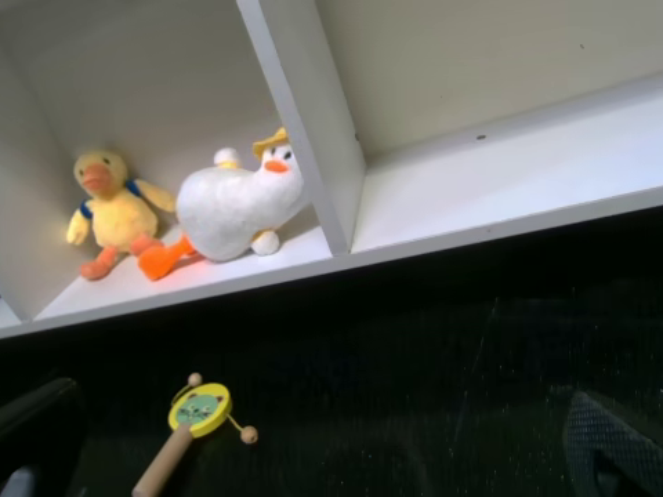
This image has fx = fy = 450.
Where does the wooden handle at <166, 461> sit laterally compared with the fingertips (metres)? left: 0.096 metres
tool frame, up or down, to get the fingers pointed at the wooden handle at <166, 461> down
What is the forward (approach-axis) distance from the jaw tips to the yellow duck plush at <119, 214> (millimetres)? approximately 347 millimetres
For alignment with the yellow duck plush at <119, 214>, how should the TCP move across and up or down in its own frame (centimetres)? left: 19.1 centimetres, down: 11.0 centimetres
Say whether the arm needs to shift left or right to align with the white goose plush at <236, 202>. left
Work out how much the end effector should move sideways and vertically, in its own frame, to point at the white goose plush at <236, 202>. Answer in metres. left: 0.053 metres, down: 0.055 metres
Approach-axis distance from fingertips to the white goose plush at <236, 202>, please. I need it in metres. approximately 0.247 metres
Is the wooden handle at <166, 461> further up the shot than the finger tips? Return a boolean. false
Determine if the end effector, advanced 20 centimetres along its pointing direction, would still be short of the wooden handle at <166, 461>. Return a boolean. false
